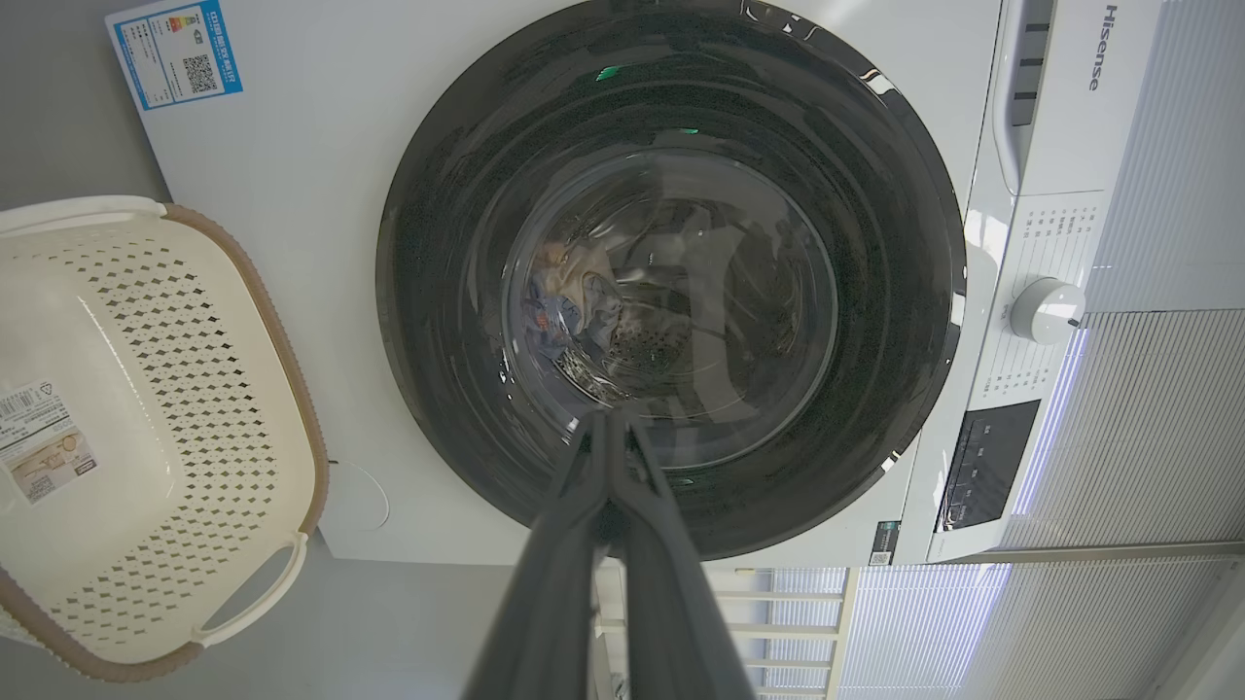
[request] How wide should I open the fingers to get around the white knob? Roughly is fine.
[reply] Roughly 5 cm.
